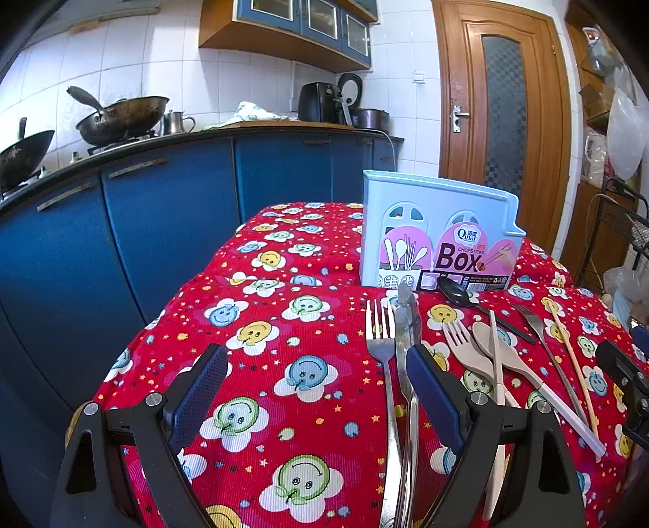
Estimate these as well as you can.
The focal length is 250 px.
- From the surface at x=394, y=104, how far is the surface at x=514, y=178? Tell me briefly.
- Estimated: 90.2 cm.
- At what distance from the camera does the surface at x=394, y=104 appear? Tell me briefly.
- It's about 131.7 cm away.
- Give the depth of the surface at x=126, y=359 relative to the camera. Tell me briefly.
- Approximately 14.9 cm.
